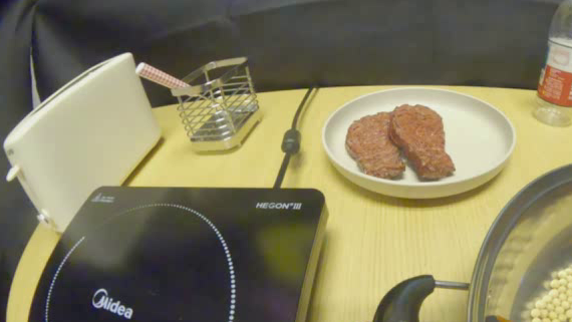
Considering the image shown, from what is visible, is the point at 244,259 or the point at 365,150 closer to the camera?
the point at 244,259

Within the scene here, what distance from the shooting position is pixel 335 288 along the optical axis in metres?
0.228

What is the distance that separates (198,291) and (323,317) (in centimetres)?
9.3

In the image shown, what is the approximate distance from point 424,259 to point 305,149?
222 mm

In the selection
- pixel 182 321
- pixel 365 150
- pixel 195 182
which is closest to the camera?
pixel 182 321

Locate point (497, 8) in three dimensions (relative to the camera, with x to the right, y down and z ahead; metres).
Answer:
(0.299, -0.294, 0.379)

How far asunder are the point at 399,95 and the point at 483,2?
0.764 ft

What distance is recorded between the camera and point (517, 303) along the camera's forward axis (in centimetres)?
14.5

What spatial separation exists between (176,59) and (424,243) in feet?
1.915

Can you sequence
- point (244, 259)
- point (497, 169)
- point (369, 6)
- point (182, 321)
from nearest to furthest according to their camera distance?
point (182, 321)
point (244, 259)
point (497, 169)
point (369, 6)

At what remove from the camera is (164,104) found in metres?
0.713

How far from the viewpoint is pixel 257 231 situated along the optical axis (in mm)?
224

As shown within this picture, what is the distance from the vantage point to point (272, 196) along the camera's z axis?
256 millimetres

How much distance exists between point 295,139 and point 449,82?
0.313 metres

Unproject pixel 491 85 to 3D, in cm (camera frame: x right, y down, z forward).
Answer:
(33.9, -16.0, 45.9)

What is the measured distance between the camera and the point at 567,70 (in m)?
0.275

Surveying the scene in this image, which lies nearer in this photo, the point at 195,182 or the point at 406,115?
the point at 406,115

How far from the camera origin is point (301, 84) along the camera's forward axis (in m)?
0.573

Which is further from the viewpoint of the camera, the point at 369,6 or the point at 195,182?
the point at 369,6

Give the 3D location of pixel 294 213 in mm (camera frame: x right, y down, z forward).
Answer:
(5, 42, 233)

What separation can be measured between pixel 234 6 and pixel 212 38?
0.256 feet

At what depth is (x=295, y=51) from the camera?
536mm

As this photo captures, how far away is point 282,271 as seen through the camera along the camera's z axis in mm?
190
